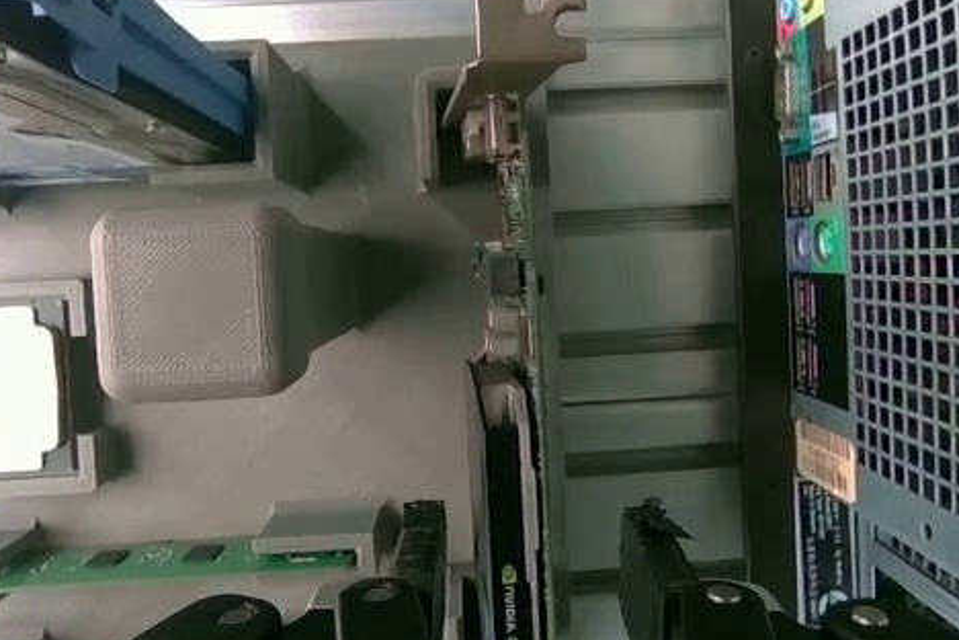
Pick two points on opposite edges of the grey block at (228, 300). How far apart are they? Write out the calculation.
Actual size ≈ 2.8 cm
Opposite edges: (221, 204), (235, 396)
Size in pixels = √((235 − 221)² + (396 − 204)²) = 193 px
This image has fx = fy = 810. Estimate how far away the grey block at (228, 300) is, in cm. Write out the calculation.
Distance from the camera = focal length × actual size ÷ size in pixels = 810 × 2.8 ÷ 193 = 11.8 cm
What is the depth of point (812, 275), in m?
0.23
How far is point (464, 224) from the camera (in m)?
0.26
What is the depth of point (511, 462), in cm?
18.3
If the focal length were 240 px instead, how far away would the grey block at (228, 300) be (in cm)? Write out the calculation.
Distance from the camera = focal length × actual size ÷ size in pixels = 240 × 2.8 ÷ 193 = 3.5 cm
